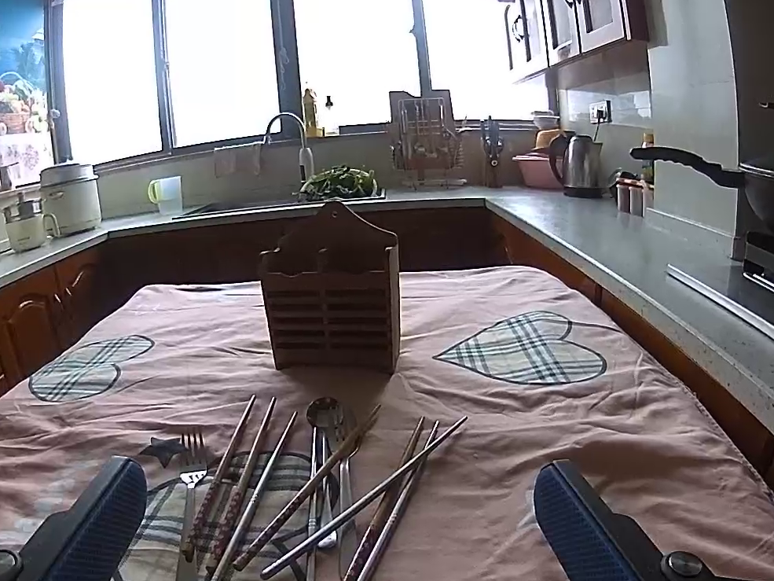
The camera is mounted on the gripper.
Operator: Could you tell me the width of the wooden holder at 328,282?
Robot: 152 millimetres
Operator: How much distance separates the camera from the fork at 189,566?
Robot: 286 millimetres
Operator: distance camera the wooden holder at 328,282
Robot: 519 millimetres
